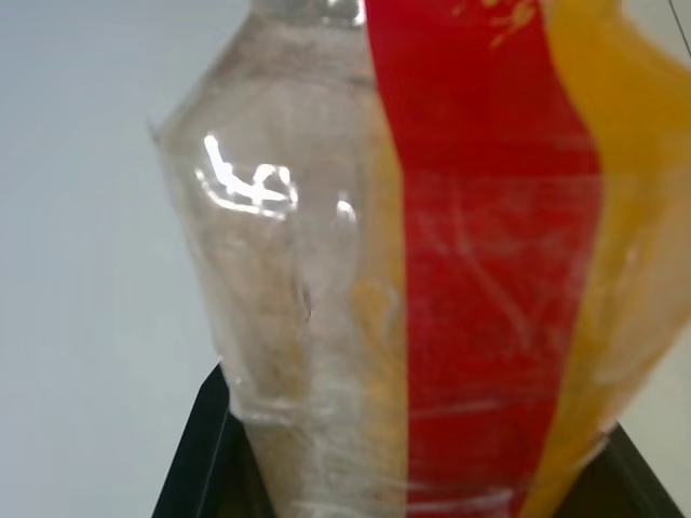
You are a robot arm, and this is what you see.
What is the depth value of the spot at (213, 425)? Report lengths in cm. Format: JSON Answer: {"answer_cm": 6.3}
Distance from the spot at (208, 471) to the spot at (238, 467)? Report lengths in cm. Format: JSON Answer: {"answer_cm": 0.6}
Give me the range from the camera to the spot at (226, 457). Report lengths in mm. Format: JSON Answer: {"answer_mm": 61}
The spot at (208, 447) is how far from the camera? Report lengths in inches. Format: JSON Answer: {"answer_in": 2.4}
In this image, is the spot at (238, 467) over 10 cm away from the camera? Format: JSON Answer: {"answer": false}
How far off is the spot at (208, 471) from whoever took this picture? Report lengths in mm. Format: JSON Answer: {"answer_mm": 58}
